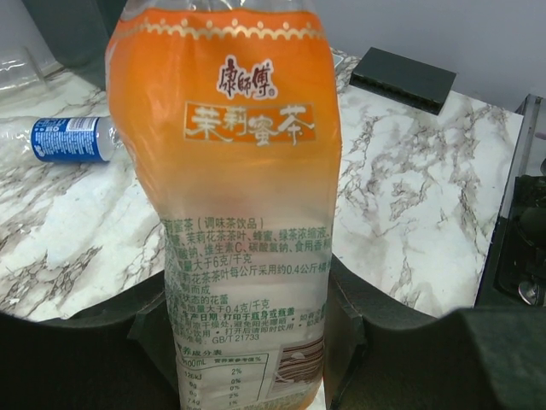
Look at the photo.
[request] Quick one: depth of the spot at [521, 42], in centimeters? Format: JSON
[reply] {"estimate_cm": 52.4}
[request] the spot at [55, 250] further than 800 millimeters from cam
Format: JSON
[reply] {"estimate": false}
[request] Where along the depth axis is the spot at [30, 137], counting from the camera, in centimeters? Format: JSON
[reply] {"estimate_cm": 40.2}
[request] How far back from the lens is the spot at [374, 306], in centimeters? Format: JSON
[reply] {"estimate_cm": 8.0}
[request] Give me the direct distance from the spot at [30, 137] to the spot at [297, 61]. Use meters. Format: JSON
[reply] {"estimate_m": 0.460}
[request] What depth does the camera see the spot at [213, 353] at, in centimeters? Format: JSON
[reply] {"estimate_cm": 8.6}
